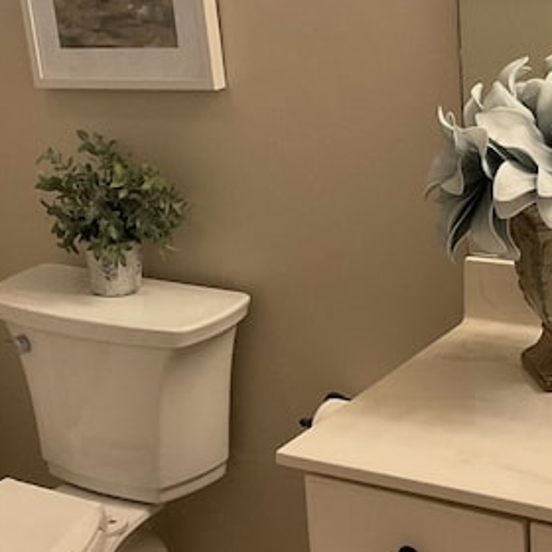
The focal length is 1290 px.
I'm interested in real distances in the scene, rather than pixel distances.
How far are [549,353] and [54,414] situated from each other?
99 centimetres

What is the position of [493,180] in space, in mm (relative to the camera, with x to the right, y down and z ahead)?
(246, -108, 1443)

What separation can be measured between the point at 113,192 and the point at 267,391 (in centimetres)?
43

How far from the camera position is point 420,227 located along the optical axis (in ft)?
6.52

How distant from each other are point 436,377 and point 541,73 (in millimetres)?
445

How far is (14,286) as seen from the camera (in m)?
2.30

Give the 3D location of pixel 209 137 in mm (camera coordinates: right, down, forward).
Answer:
(-112, -236, 2183)

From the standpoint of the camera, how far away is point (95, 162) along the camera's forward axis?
2.32 m

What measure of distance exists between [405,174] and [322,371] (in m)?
0.39

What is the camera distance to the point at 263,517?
7.71 feet

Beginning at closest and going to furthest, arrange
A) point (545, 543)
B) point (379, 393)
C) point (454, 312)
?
1. point (545, 543)
2. point (379, 393)
3. point (454, 312)

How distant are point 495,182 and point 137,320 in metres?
0.84

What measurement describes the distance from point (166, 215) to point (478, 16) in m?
0.65

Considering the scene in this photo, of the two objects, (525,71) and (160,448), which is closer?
(525,71)

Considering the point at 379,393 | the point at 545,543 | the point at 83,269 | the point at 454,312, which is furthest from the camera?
the point at 83,269

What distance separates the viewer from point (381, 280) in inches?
80.9

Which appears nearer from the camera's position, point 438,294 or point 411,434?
point 411,434

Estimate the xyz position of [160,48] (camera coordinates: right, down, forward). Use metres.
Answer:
(-0.19, -0.38, 2.17)

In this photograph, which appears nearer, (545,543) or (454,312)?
(545,543)

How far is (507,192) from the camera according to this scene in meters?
1.42

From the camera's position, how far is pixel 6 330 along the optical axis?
255 cm

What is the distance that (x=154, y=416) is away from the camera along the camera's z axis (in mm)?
2149

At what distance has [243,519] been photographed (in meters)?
2.38
